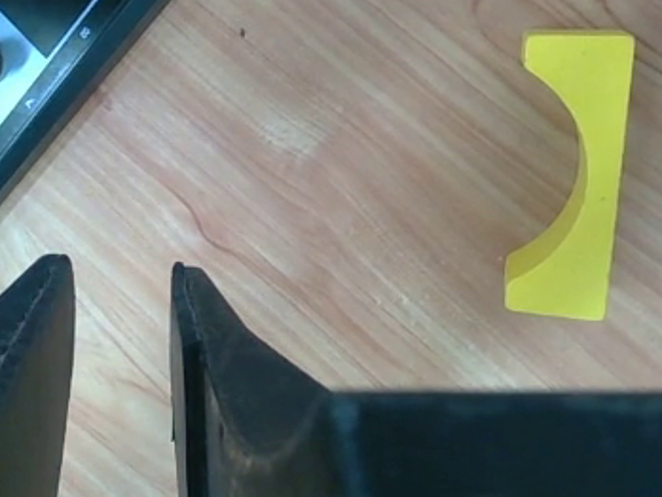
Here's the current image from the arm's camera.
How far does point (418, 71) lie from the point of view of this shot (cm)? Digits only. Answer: 24.9
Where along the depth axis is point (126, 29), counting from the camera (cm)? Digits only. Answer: 24.4
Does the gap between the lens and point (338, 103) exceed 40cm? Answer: no
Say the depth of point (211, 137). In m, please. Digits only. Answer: 0.266
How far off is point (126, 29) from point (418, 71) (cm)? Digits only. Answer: 9.0
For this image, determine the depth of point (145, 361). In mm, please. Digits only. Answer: 298
